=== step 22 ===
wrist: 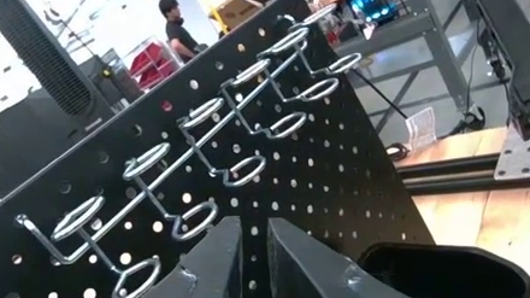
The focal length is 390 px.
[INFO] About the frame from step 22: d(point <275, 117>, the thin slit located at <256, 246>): 93 mm
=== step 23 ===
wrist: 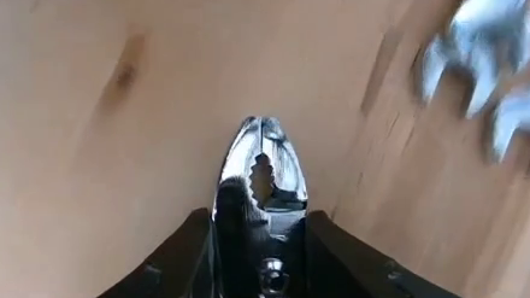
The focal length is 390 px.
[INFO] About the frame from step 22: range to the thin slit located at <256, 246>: 256 mm
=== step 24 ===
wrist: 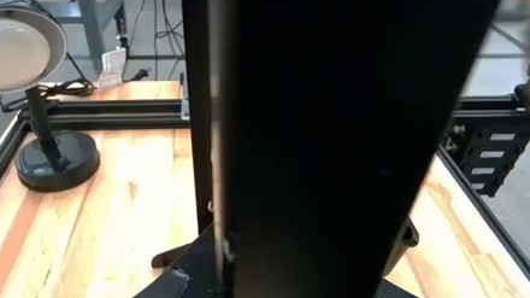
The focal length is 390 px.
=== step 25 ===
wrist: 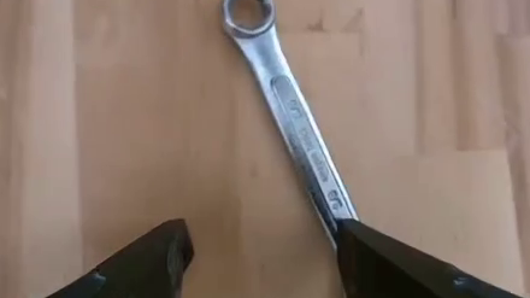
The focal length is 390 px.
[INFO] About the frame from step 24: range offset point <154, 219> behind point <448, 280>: 76 mm
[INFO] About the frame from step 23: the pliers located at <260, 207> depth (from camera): 99 mm
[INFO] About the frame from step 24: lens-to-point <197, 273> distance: 68 mm
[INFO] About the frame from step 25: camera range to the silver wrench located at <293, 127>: 105 mm
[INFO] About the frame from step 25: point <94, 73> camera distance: 98 mm
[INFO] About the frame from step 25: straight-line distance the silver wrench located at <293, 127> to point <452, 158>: 45 mm
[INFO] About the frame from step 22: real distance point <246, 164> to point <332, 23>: 2162 mm
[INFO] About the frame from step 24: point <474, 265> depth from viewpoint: 509 mm
